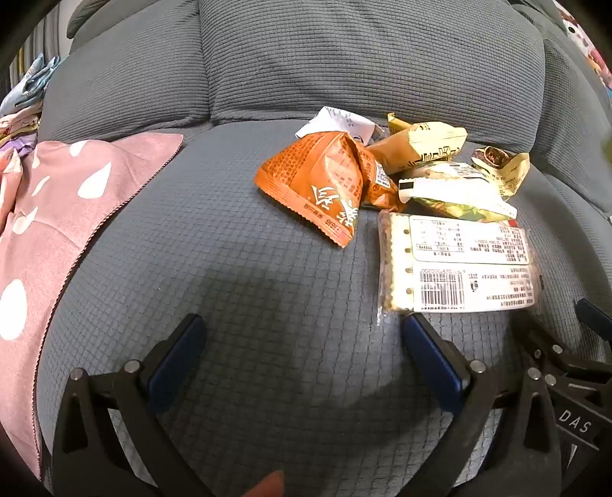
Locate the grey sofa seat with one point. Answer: (237, 275)
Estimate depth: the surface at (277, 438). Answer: Approximately 7.5 cm.
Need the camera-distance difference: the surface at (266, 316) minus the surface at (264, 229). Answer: Something like -4.2 cm.
